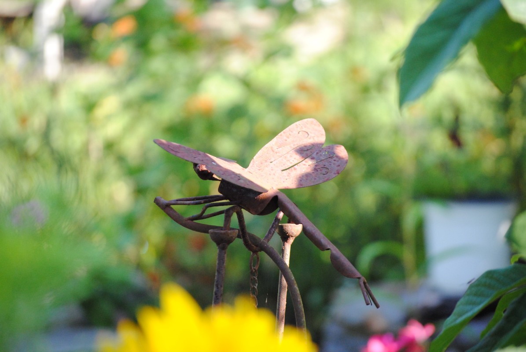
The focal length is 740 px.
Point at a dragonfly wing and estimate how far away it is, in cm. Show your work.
Pixel: (216, 166)
Opposite edges: (154, 139), (269, 188)
Apparent size = √((269 − 154)² + (188 − 139)²) = 125 px
Real size ≈ 10.6 cm
Depth = focal length × real size / apparent size = 740 × 10.6 / 125 = 62.8 cm
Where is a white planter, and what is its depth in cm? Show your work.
Pixel: (464, 241)
Opposite edges: (429, 284), (501, 201)
Apparent size = √((501 − 429)² + (284 − 201)²) = 110 px
Real size ≈ 34.4 cm
Depth = focal length × real size / apparent size = 740 × 34.4 / 110 = 231.4 cm
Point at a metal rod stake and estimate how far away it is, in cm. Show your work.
Pixel: (282, 285)
Opposite edges: (278, 335), (289, 223)
Apparent size = √((289 − 278)² + (335 − 223)²) = 113 px
Real size ≈ 10.5 cm
Depth = focal length × real size / apparent size = 740 × 10.5 / 113 = 68.8 cm
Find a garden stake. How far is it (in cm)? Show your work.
Pixel: (264, 194)
Opposite edges: (155, 140), (379, 306)
Apparent size = √((379 − 155)² + (306 − 140)²) = 279 px
Real size ≈ 25.0 cm
Depth = focal length × real size / apparent size = 740 × 25.0 / 279 = 66.3 cm
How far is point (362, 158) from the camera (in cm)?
261.8
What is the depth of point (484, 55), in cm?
79.5
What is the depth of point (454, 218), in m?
2.33
